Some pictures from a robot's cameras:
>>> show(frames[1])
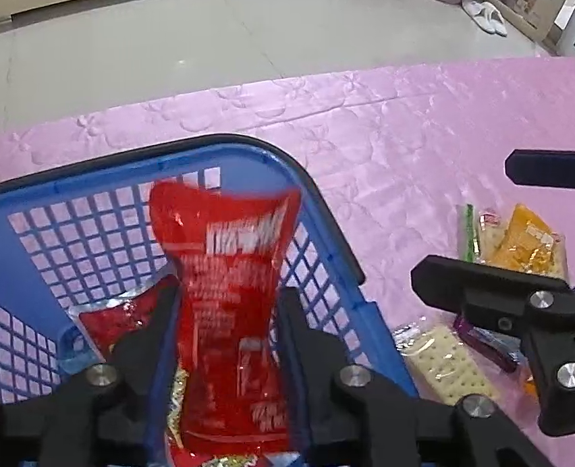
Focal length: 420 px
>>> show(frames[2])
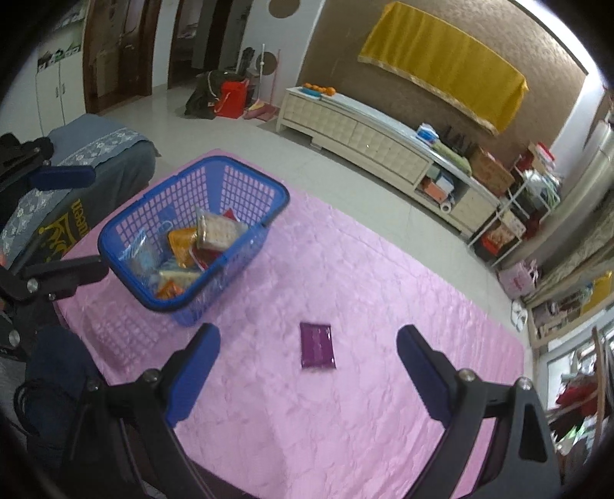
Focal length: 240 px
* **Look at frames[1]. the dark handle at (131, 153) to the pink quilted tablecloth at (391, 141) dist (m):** 0.28
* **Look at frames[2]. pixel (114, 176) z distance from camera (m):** 0.50
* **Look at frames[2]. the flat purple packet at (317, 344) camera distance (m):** 0.34
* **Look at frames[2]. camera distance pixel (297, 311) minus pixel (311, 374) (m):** 0.05
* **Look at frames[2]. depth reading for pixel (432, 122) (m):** 1.31
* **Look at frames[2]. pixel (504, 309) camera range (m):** 1.21
